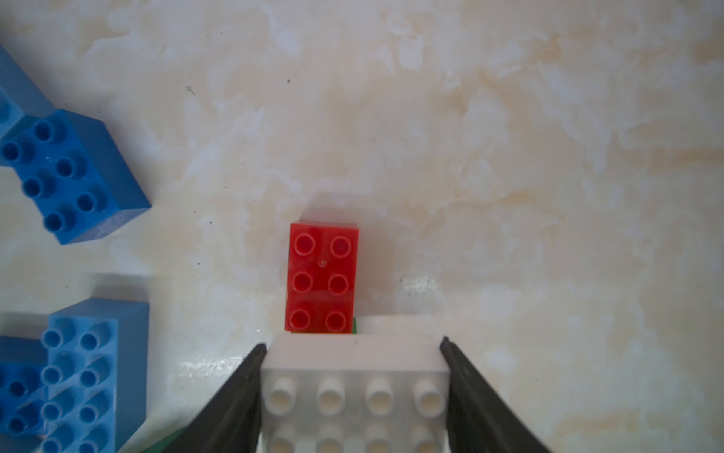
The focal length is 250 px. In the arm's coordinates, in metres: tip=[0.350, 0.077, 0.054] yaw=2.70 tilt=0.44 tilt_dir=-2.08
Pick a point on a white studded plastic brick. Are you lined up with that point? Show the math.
White studded plastic brick: pixel (353, 376)
Where the gripper would land: (355, 364)
Offset right in the image ~ -0.001 m
Offset up in the image ~ 0.007 m, after correcting for the viewing angle (in raw pixels, the point is below the landing spot)
Image right, in the arm's axes = (cos(yaw), sin(yaw)) = (cos(2.70), sin(2.70)) = (-0.904, 0.427)
Image up, in the arm's axes = (-sin(yaw), cos(yaw)) = (-0.427, -0.904)
Move = offset right * image right + offset up * image up = -0.001 * (-0.904, 0.427) + 0.007 * (-0.427, -0.904) = (-0.002, -0.007) m
New position = tip + move = (0.350, 0.077) + (-0.002, -0.007) = (0.348, 0.070) m
Distance to move = sqrt((-0.002)**2 + (-0.007)**2) = 0.007 m
Lined up (within 0.02 m)? 0.007 < 0.02, so yes
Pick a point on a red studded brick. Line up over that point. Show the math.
Red studded brick: pixel (324, 279)
Where the gripper would land: (355, 364)
Offset right in the image ~ -0.014 m
Offset up in the image ~ 0.024 m
Image right, in the arm's axes = (cos(yaw), sin(yaw)) = (cos(2.70), sin(2.70)) = (-0.904, 0.427)
Image up, in the arm's axes = (-sin(yaw), cos(yaw)) = (-0.427, -0.904)
Move = offset right * image right + offset up * image up = -0.014 * (-0.904, 0.427) + 0.024 * (-0.427, -0.904) = (0.002, -0.028) m
New position = tip + move = (0.350, 0.077) + (0.002, -0.028) = (0.352, 0.049) m
Distance to move = sqrt(0.002**2 + (-0.028)**2) = 0.028 m
Lined up before the move (within 0.02 m)? 0.028 >= 0.02, so no
